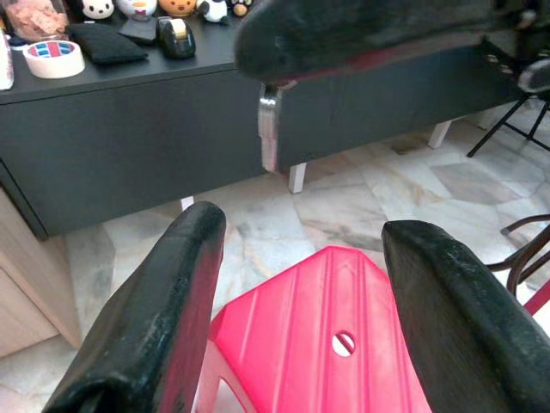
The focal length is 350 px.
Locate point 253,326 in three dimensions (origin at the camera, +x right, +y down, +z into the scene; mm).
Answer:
(-33, 158, 447)

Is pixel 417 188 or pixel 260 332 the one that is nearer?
pixel 260 332

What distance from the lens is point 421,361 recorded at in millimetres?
79

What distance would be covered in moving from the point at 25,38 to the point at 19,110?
0.729ft

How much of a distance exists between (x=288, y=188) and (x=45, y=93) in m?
0.825

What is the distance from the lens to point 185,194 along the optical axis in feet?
2.955

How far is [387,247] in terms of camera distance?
10.2 cm

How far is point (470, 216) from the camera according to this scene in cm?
126.2

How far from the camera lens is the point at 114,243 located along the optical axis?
1.056 metres

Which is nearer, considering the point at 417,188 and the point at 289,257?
the point at 289,257

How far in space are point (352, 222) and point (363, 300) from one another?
0.719 meters

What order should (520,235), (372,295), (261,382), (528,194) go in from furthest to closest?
(528,194)
(520,235)
(372,295)
(261,382)

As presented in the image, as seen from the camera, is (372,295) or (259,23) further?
(372,295)

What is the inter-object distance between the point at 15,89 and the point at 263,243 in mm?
725

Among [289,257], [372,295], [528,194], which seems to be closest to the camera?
[372,295]

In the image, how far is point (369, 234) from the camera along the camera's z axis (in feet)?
3.792

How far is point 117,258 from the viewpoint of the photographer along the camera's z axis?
40.06 inches

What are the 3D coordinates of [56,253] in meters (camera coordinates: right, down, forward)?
(-0.565, 0.125, 0.874)

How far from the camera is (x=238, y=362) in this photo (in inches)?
16.29

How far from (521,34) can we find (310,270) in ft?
1.435

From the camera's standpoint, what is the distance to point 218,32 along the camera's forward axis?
0.846 metres

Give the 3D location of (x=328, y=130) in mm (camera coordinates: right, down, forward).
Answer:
(147, -217, 1017)

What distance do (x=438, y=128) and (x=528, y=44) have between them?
1586mm
